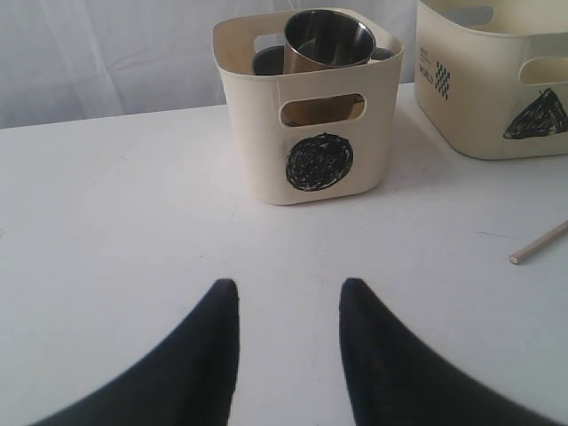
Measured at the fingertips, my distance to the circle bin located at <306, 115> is 302 mm.
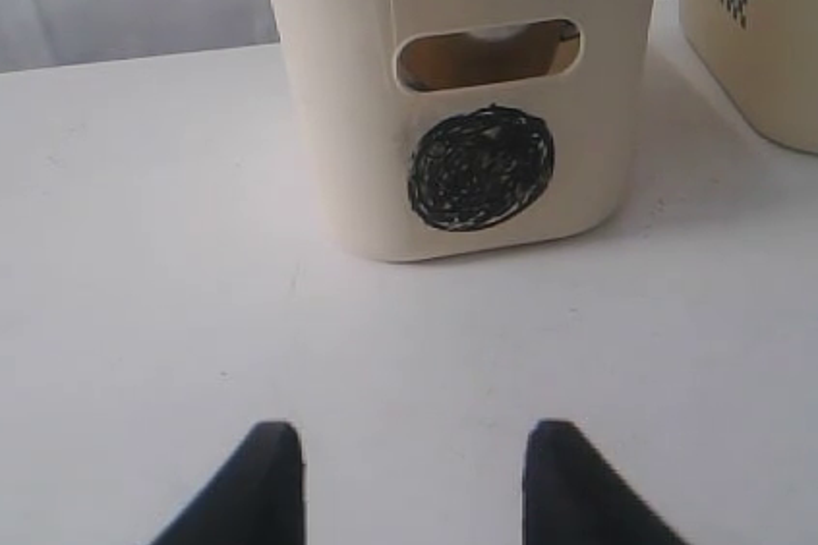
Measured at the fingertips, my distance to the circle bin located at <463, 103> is 337 mm.
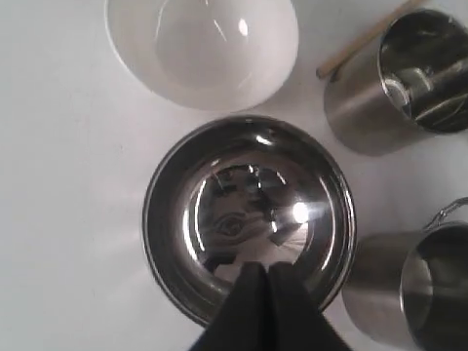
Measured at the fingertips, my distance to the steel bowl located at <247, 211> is 150 mm.
